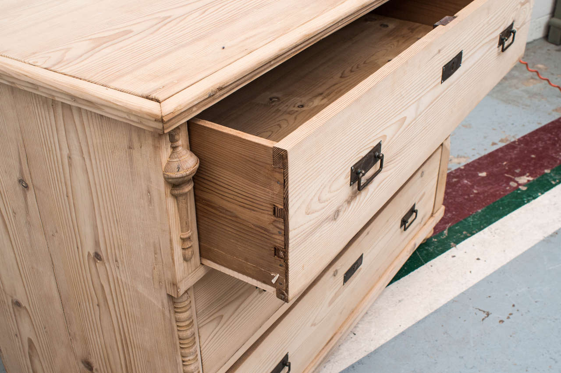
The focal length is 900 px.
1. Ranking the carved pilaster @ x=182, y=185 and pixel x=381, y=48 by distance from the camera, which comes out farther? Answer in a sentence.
Between the carved pilaster @ x=182, y=185 and pixel x=381, y=48, the one lying at greater depth is pixel x=381, y=48.
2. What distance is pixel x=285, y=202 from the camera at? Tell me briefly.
The estimated depth of pixel x=285, y=202 from the camera is 4.4ft.
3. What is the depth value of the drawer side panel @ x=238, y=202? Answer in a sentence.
In this image, the depth of the drawer side panel @ x=238, y=202 is roughly 4.5ft.
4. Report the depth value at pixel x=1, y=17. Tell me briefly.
The distance from the camera to pixel x=1, y=17 is 5.2ft.
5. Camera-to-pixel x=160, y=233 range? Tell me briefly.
The camera's distance to pixel x=160, y=233 comes out to 4.6ft.
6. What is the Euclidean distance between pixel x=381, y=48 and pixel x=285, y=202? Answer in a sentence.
The actual distance between pixel x=381, y=48 and pixel x=285, y=202 is close to 2.6ft.
